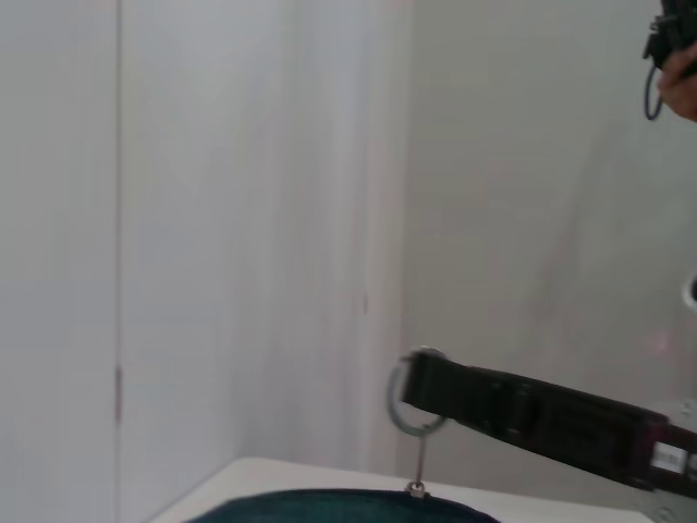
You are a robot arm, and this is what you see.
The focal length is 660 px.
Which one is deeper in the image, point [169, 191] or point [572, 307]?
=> point [572, 307]
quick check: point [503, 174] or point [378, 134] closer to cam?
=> point [378, 134]
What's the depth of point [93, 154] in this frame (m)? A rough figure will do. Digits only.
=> 0.5
